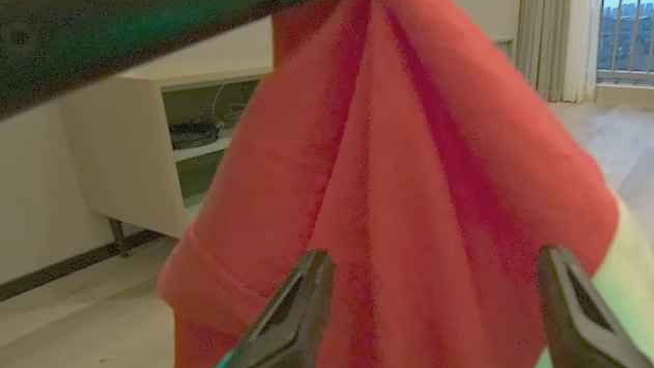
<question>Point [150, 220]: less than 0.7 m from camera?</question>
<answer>no</answer>
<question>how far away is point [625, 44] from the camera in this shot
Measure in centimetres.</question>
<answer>356.6 cm</answer>
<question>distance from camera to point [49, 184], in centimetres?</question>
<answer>142.8 cm</answer>
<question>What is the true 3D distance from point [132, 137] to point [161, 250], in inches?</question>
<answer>18.9 in</answer>
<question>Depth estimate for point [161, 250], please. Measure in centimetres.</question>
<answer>164.2 cm</answer>
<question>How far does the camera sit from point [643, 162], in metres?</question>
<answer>2.130 m</answer>
